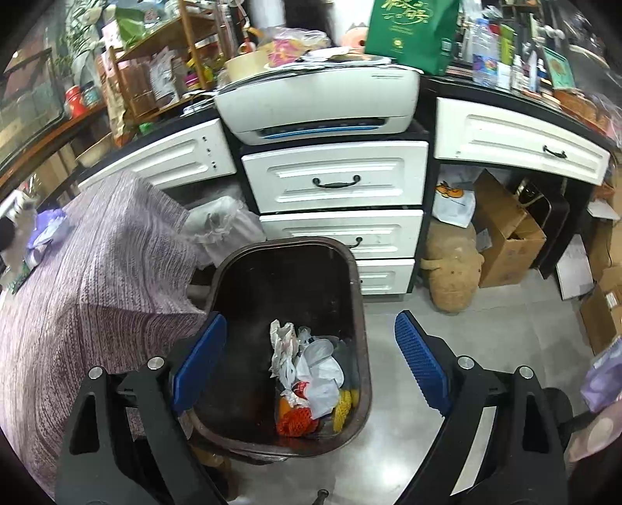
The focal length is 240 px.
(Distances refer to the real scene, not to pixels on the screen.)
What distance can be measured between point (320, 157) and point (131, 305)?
45.2 cm

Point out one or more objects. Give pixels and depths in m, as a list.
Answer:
- tan plush toy [453, 268]: 0.657 m
- dark brown trash bin [285, 285]: 0.424 m
- printer [319, 101]: 0.374 m

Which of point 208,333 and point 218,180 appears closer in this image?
point 208,333

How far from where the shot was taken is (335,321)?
483 mm

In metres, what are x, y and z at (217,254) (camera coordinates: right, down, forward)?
(-0.283, 0.008, 0.677)

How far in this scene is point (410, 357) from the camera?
9.0 centimetres

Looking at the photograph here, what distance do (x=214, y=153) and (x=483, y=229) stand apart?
36.25 inches

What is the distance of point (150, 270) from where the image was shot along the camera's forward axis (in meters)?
0.217

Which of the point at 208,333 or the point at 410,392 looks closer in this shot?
the point at 208,333

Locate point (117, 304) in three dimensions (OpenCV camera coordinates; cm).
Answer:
(-16.2, 4.4, 14.7)

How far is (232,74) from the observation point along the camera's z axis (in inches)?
16.01

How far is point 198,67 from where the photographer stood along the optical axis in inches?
18.28

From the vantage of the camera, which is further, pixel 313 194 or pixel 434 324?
pixel 434 324

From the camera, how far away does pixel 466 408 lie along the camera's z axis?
0.151ft

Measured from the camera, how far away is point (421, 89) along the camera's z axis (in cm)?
39.2

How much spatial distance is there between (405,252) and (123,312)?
65.4 cm

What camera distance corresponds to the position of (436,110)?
14.96 inches

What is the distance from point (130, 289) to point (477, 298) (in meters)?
1.016
